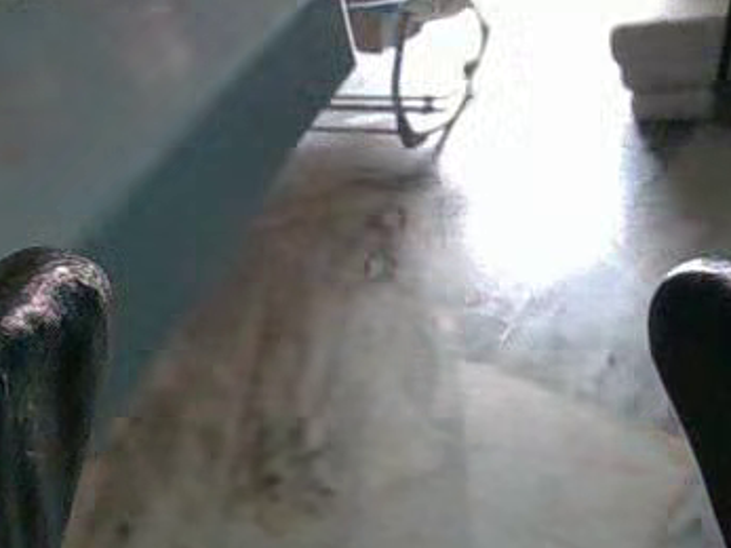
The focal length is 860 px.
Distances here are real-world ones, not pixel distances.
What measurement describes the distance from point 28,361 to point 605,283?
1270 millimetres

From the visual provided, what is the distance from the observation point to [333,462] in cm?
107.4

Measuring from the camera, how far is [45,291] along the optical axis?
8.4cm

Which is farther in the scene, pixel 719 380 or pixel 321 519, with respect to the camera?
pixel 321 519

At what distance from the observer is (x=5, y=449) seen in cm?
6.8

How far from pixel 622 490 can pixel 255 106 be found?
83.8cm

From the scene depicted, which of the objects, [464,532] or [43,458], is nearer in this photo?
[43,458]

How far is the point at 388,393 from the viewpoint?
3.807ft

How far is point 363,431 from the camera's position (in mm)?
1112

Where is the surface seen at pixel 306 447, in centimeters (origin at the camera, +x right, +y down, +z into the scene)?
(-7.6, 22.3, 110.1)

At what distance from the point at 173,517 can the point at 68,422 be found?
1.01 m

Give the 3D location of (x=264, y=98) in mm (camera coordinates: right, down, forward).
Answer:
(-32, -56, 270)

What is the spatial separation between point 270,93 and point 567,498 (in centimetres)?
81.5

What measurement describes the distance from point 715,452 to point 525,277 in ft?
4.11

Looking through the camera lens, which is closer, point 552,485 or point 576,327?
point 552,485

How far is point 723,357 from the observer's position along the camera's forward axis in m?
0.09

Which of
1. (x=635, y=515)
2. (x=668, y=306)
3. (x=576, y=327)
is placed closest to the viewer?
(x=668, y=306)

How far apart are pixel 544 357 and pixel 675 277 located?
1.10 m

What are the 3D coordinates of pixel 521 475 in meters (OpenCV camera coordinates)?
(0.182, 0.236, 1.013)

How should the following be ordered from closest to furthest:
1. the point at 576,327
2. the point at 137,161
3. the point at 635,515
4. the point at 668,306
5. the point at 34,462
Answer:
the point at 34,462
the point at 668,306
the point at 137,161
the point at 635,515
the point at 576,327

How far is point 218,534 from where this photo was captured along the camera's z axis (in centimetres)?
100.6

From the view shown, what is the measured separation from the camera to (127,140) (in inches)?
9.05

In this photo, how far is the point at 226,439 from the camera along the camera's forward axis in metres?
1.13
